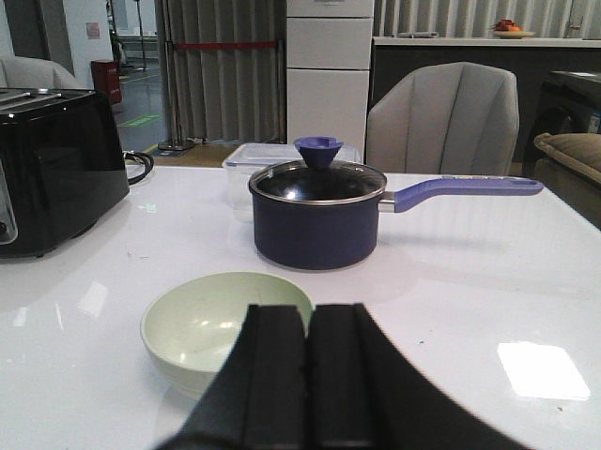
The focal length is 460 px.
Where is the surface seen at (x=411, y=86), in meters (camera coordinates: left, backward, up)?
(-0.387, -1.571, 0.432)

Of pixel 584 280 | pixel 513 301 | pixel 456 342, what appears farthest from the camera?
pixel 584 280

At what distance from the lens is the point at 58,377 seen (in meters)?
0.381

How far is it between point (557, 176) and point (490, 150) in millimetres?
281

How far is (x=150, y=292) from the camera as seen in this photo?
0.502 meters

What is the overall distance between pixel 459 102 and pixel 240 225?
3.683ft

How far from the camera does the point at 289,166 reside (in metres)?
0.607

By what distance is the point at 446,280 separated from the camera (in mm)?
528

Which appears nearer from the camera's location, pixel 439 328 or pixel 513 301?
pixel 439 328

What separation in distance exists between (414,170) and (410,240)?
41.58 inches

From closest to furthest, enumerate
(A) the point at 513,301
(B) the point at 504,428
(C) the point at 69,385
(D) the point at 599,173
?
1. (B) the point at 504,428
2. (C) the point at 69,385
3. (A) the point at 513,301
4. (D) the point at 599,173

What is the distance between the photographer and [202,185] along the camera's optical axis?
2.748ft

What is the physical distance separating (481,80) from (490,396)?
1302 mm

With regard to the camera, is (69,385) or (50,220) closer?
(69,385)

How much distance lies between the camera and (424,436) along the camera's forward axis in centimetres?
6.9

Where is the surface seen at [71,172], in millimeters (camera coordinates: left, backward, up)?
(285, -590, 52)

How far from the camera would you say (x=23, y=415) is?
342 mm

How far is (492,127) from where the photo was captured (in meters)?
1.397

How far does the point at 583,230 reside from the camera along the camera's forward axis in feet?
2.171

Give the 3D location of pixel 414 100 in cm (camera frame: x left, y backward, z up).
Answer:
(-39.7, -157.6, 38.6)

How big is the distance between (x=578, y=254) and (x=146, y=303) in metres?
0.525

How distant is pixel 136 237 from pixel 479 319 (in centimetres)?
43.8

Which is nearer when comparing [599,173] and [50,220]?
[50,220]
